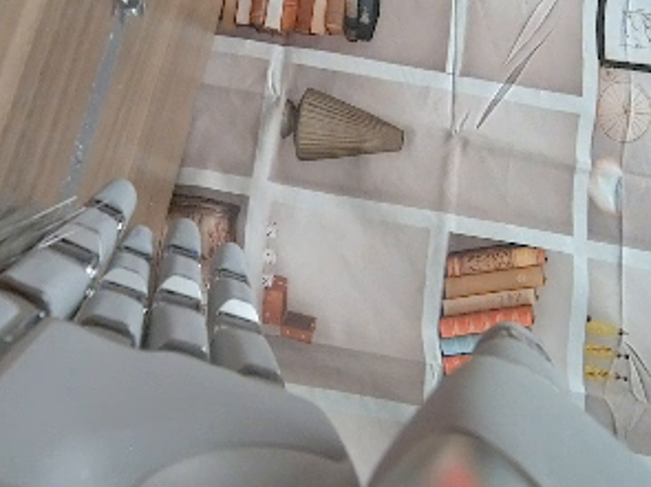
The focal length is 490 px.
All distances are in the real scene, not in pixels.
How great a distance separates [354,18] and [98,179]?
0.40 meters

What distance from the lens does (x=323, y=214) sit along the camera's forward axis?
21.16 inches

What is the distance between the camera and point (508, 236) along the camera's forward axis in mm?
574

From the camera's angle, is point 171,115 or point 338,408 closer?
point 171,115

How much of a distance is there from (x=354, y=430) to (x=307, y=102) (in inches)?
12.93

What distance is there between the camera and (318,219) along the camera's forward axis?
53.6 cm

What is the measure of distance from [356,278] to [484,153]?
196 mm

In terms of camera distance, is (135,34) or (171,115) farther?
(171,115)

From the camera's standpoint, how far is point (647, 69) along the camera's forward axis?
0.63m

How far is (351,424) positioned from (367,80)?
0.35 metres

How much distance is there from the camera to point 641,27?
635 mm

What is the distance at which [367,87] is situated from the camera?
56.4cm

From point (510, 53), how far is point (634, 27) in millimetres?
153

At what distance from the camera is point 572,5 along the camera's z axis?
2.042ft

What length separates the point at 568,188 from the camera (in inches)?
23.36

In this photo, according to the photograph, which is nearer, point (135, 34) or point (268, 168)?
point (135, 34)

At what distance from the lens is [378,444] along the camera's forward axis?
0.52 meters

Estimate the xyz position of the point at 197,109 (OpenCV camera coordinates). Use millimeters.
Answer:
(-144, -138, 525)

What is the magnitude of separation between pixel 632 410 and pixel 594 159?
0.25m

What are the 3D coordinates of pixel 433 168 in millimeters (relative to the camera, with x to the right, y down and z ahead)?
(114, -78, 567)

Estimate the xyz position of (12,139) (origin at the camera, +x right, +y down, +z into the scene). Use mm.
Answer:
(-116, -36, 165)

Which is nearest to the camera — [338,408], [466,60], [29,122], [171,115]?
[29,122]

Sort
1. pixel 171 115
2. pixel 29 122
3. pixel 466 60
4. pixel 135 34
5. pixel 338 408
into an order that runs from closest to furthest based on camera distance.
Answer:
pixel 29 122, pixel 135 34, pixel 171 115, pixel 338 408, pixel 466 60
